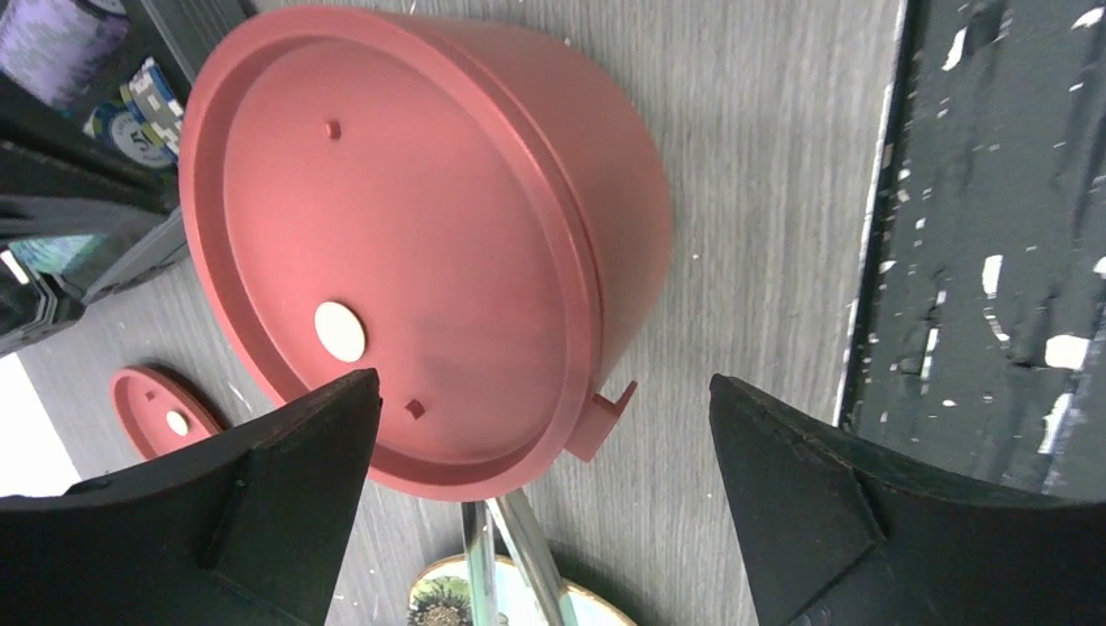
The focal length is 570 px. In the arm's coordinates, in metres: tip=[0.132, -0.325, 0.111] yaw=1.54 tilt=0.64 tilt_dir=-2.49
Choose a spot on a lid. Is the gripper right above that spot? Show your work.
Lid: pixel (381, 221)
Spot straight below the gripper: (546, 380)
Offset right in the picture: about -0.052 m
Offset up in the picture: about 0.038 m
Picture right, in the arm's axes = (cos(yaw), sin(yaw)) = (cos(1.54), sin(1.54)) = (0.031, 1.000)
Picture up, in the arm's axes = (-sin(yaw), cos(yaw)) = (-1.000, 0.031)
Move = offset right * picture right + offset up * picture up = -0.052 * (0.031, 1.000) + 0.038 * (-1.000, 0.031) = (-0.040, -0.051) m
New position = tip + move = (0.132, -0.325) + (-0.040, -0.051) = (0.092, -0.376) m
Distance to move = sqrt((-0.040)^2 + (-0.051)^2) = 0.065 m
Lined up (within 0.02 m)? 0.065 >= 0.02, so no
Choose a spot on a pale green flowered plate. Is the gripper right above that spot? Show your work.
Pale green flowered plate: pixel (440, 596)
Spot straight below the gripper: (546, 380)
Offset right in the picture: about -0.123 m
Offset up in the picture: about -0.234 m
Picture right, in the arm's axes = (cos(yaw), sin(yaw)) = (cos(1.54), sin(1.54)) = (0.031, 1.000)
Picture up, in the arm's axes = (-sin(yaw), cos(yaw)) = (-1.000, 0.031)
Move = offset right * picture right + offset up * picture up = -0.123 * (0.031, 1.000) + (-0.234) * (-1.000, 0.031) = (0.230, -0.130) m
New position = tip + move = (0.132, -0.325) + (0.230, -0.130) = (0.362, -0.455) m
Distance to move = sqrt(0.230^2 + (-0.130)^2) = 0.264 m
Lined up (within 0.02 m)? 0.264 >= 0.02, so no
